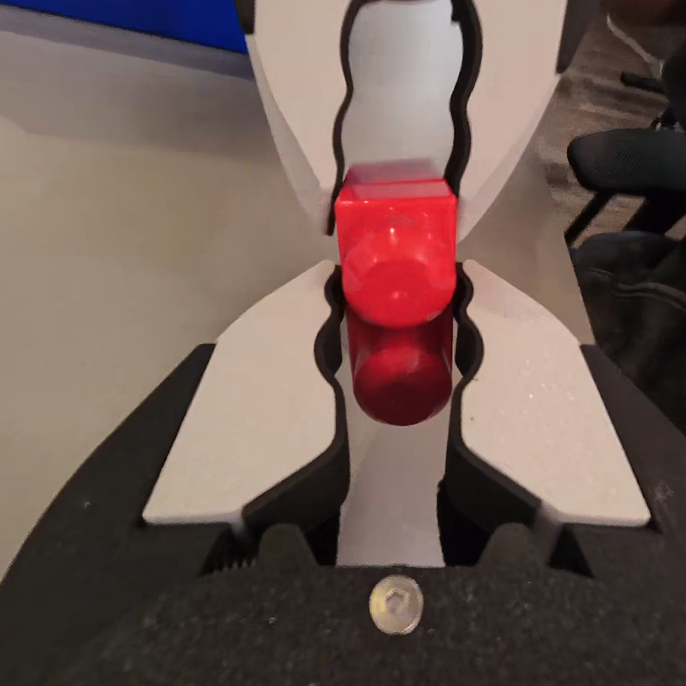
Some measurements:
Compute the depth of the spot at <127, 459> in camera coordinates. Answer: roughly 7.7 centimeters
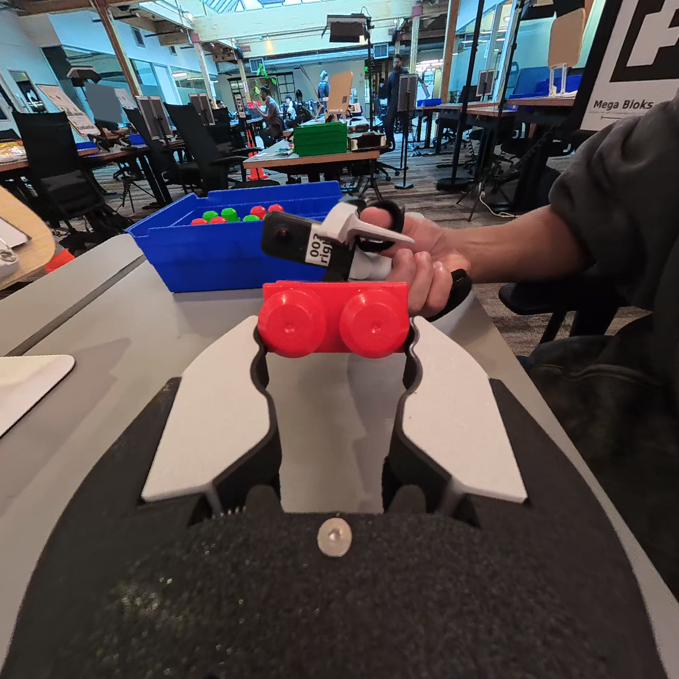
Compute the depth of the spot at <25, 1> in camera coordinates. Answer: roughly 463.9 centimeters
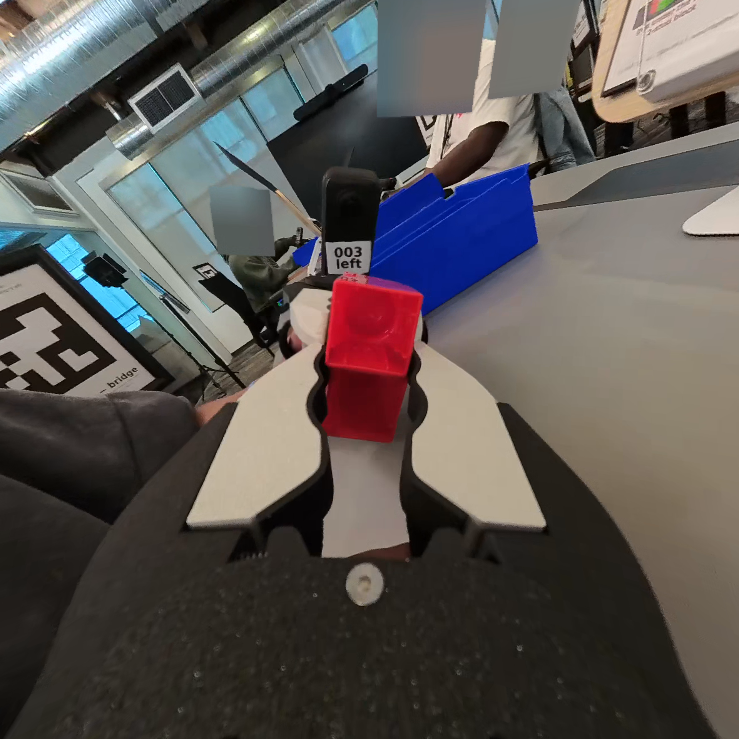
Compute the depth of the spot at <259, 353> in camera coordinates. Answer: roughly 433.2 centimeters
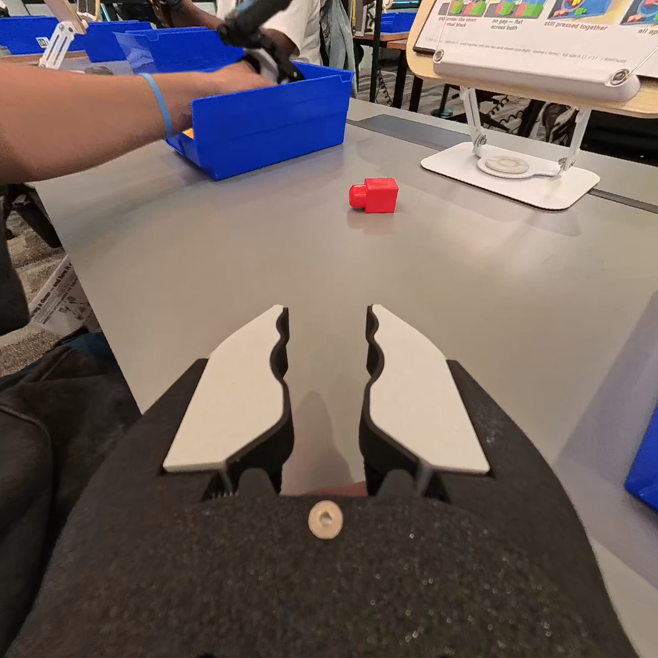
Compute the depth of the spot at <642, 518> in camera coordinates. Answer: roughly 14.6 centimeters
